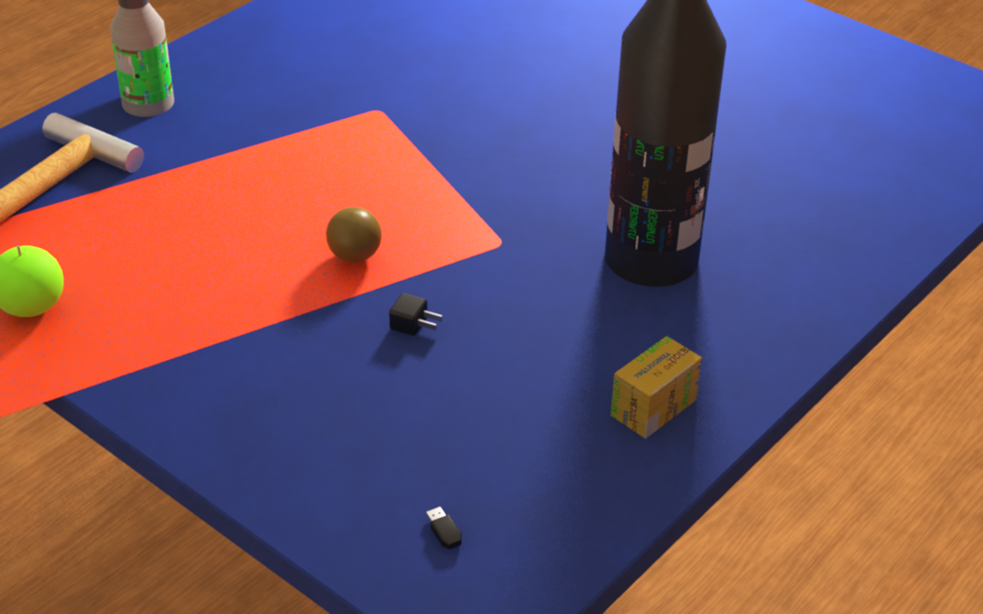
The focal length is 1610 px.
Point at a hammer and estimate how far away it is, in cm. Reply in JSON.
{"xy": [67, 160], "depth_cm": 156.9}
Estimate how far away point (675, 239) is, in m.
1.44
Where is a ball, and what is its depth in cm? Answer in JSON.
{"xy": [353, 234], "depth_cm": 145.3}
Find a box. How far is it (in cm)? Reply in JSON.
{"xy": [656, 387], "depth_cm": 129.4}
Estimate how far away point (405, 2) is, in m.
1.85
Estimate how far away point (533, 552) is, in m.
1.22
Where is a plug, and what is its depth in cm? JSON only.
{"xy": [445, 529], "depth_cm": 122.7}
